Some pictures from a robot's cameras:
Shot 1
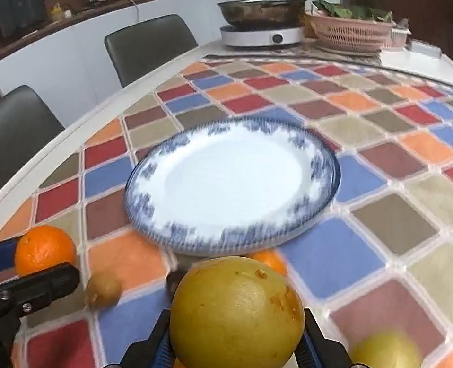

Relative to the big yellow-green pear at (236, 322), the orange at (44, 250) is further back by 2.0in.
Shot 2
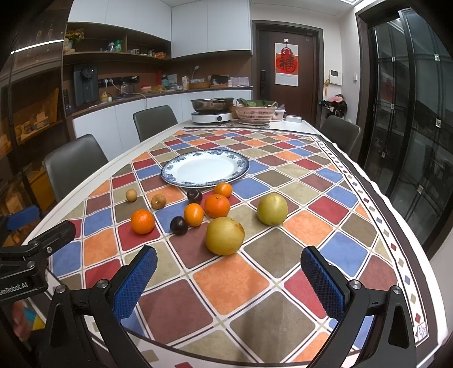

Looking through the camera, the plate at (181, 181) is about 14.4in away.
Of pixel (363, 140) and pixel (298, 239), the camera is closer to pixel (298, 239).
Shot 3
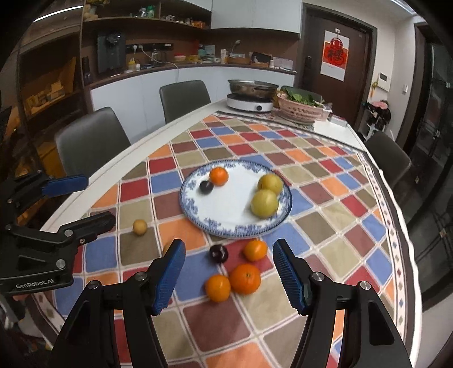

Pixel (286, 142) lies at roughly 21.7in from the camera.
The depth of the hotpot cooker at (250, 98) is 29.5in.
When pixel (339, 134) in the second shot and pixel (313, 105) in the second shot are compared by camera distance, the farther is pixel (313, 105) in the second shot.
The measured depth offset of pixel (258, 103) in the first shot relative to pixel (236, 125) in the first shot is 3.1in.
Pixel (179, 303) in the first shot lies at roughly 3.5in from the camera.
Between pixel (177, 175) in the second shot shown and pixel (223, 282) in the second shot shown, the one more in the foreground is pixel (223, 282) in the second shot shown.
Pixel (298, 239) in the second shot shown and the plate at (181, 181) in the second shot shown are 10.2in apart.
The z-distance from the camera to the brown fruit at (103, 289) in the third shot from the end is 7.5in.
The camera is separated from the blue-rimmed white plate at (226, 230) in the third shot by 10.7in.
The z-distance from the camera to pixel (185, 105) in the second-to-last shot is 76.9in.
